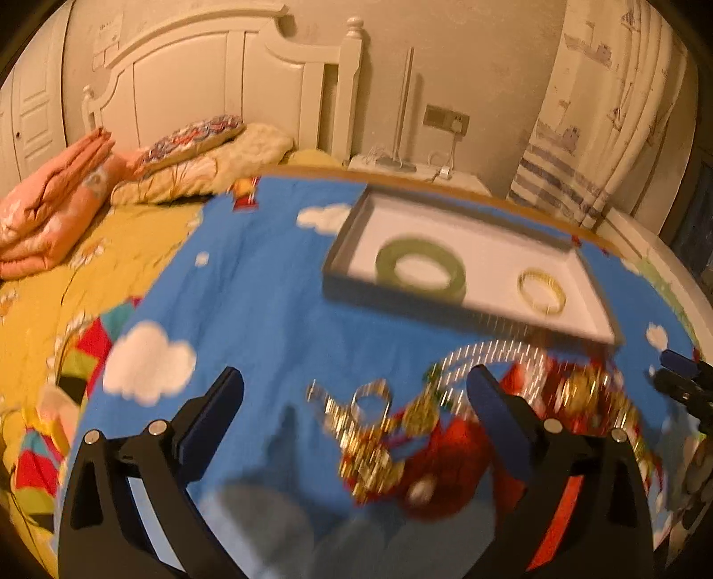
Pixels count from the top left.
the spot at (523, 320) camera range (m): 0.173
the spot at (278, 339) camera distance (m): 0.178
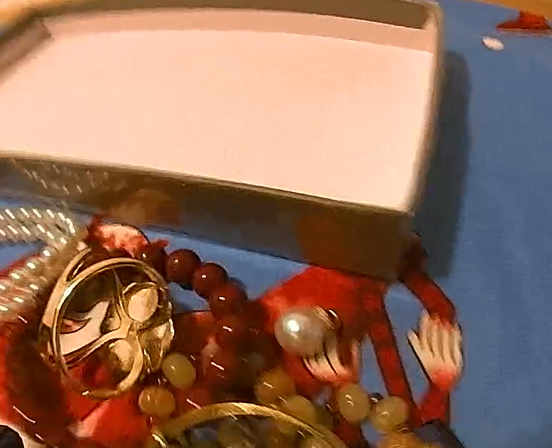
the spot at (375, 378) camera range (m): 0.124
the spot at (447, 85) camera distance (m): 0.223
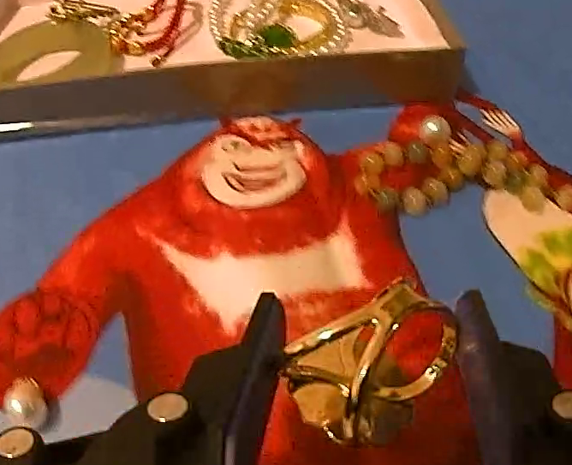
the spot at (55, 425) camera range (m): 0.148
the spot at (285, 463) camera distance (m): 0.140
